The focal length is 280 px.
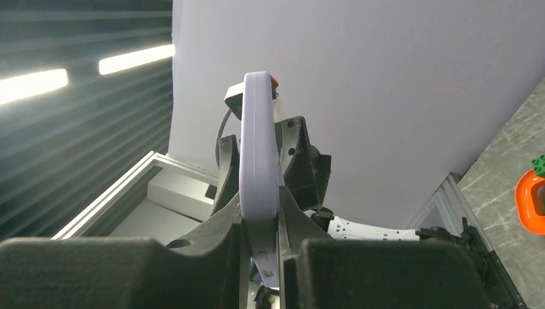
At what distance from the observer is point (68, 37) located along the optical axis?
1.963 metres

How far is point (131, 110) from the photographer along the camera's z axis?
2886mm

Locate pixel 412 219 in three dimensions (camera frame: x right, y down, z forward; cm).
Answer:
(44.7, 22.0, 91.9)

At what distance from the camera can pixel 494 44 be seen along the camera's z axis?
62.7 centimetres

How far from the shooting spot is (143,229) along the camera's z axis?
3.317m

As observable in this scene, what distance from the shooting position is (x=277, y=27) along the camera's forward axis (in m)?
0.710

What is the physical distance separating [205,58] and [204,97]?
0.119 meters

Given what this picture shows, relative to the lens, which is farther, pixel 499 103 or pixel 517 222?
pixel 499 103

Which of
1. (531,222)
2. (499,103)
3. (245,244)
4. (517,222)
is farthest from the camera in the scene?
(499,103)

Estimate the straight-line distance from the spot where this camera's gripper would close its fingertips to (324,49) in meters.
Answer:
0.642

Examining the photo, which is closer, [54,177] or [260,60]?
[260,60]

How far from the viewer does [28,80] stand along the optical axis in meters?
1.643

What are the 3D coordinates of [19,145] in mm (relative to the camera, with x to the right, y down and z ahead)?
(-1745, -50, 1866)

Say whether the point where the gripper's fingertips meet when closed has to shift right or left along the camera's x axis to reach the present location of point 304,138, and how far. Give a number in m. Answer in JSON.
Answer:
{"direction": "right", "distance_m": 0.036}

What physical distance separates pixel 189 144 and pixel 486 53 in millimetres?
869

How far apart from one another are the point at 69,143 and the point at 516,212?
9.083 ft

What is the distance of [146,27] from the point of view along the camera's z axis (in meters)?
2.695

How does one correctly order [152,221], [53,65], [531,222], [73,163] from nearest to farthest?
[531,222] → [53,65] → [73,163] → [152,221]

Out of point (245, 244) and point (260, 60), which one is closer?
point (245, 244)

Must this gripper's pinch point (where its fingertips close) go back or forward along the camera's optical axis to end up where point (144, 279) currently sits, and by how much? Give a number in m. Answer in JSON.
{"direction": "back", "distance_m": 0.116}

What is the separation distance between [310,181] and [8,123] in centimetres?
228.3

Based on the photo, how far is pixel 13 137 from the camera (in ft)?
5.931

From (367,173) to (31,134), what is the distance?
7.399 ft

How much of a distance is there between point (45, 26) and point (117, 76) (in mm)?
758

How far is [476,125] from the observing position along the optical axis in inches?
28.54

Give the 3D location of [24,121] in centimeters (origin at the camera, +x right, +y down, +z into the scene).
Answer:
(-169.4, -21.3, 184.8)

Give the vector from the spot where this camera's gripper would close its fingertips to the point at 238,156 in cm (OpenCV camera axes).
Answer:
(-4.2, -1.5, 19.3)
